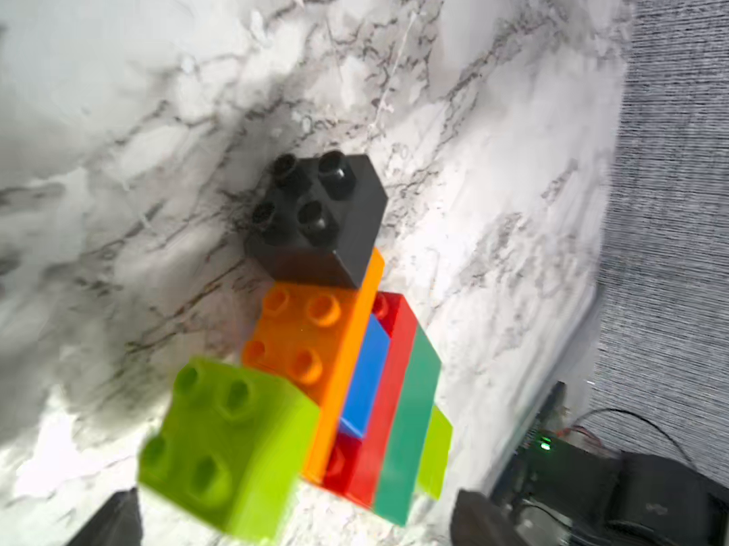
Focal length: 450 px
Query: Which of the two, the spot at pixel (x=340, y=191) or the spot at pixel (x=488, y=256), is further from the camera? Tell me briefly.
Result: the spot at pixel (x=488, y=256)
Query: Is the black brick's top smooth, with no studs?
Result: No, the black brick has four studs on its top.
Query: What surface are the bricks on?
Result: A white and grey marble-patterned surface
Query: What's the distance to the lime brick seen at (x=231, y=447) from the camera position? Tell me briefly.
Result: The depth is 84 mm.
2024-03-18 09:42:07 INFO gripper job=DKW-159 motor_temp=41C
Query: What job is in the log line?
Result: DKW-159
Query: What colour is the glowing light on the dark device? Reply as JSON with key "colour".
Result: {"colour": "green"}
